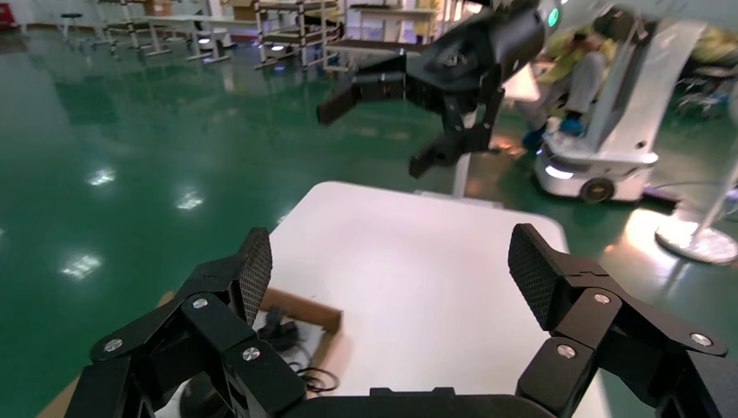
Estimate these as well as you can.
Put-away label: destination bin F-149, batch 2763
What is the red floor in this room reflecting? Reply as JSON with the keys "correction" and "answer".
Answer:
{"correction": "The floor is green, not red.", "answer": "It is reflecting bright lights."}
I want to know how far point (159, 324) is from the camera. (Unit: cm) Digits only.
Answer:
9.8
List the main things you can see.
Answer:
Grippers, table, cardboard box, cables, shelves, white wheeled machine, people
Now determine: point (634, 118) or point (339, 386), which is farther from the camera?
Answer:
point (634, 118)
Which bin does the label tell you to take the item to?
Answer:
The label says to take it to bin F-149.
Which is closer to where the photo was taken from, the box at (300, 309) or point (661, 331)?
Answer:
point (661, 331)
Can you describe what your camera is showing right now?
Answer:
My black gripper is open over a white tabletop with a cardboard box beside it, and another black gripper and a shiny green floor are visible beyond.
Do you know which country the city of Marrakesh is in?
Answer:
Marrakesh is in Morocco.
In this picture, how far from the camera is point (654, 59) (cm)? Digits only.
Answer:
153.5
